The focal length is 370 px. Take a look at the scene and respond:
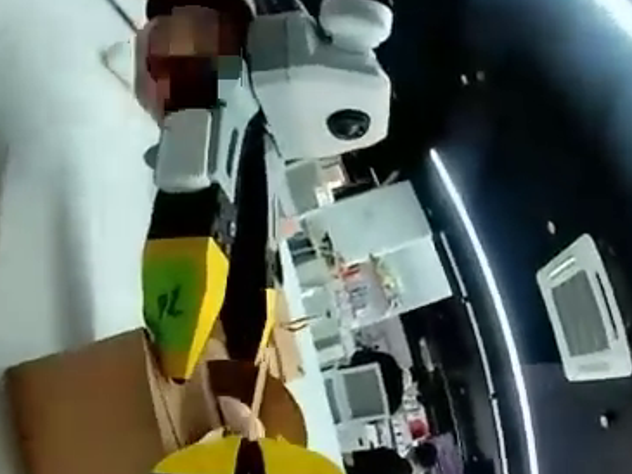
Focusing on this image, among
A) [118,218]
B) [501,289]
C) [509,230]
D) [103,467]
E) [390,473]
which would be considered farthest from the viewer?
[501,289]

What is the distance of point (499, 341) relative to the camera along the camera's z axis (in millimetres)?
3969

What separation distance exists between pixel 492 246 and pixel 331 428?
3.191 metres

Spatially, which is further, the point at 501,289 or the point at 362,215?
the point at 362,215

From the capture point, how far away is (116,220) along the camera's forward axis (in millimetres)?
251

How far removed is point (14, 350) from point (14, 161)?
0.109 m

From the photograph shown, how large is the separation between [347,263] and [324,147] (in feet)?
12.931

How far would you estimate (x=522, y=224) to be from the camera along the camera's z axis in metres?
2.881

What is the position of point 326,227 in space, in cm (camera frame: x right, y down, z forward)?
(14.6, -13.2, 505.3)

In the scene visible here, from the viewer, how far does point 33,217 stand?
160mm

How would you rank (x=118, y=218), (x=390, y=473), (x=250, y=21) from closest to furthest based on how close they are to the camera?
(x=250, y=21) < (x=118, y=218) < (x=390, y=473)

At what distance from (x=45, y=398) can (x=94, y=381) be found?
30 millimetres

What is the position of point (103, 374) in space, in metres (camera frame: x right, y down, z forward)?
(-0.073, 0.048, 0.105)

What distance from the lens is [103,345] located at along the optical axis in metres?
0.108

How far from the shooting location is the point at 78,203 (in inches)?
8.17

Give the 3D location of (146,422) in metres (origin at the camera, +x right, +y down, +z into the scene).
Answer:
(-0.054, 0.061, 0.099)

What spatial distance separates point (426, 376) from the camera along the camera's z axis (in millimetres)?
5355

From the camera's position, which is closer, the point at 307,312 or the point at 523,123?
the point at 523,123

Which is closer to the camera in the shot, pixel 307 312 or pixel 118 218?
pixel 118 218

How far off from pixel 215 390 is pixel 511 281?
3738 millimetres

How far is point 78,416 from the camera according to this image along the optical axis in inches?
4.00

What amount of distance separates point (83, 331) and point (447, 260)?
515.5 centimetres

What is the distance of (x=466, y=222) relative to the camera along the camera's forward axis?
3906 millimetres
